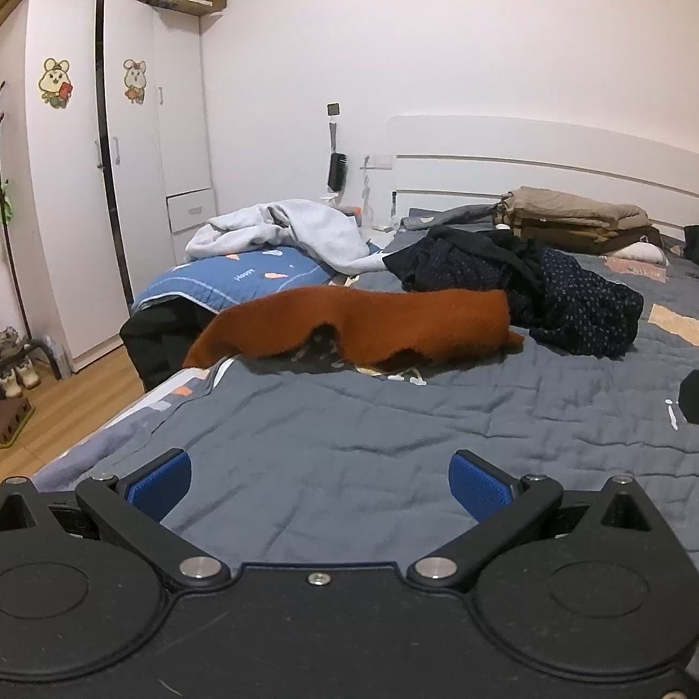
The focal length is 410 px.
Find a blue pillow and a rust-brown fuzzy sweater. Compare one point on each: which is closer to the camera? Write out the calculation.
Blue pillow: pixel (223, 282), depth ≈ 85.2 cm
Rust-brown fuzzy sweater: pixel (456, 323), depth ≈ 53.7 cm
Depths: 53.7 < 85.2
Closer to the camera: rust-brown fuzzy sweater
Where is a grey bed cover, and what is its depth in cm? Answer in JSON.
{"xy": [319, 462], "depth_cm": 40.1}
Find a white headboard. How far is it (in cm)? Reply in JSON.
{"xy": [450, 161], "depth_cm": 152.7}
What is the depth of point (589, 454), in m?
0.362
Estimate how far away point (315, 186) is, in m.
1.924
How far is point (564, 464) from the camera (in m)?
0.356
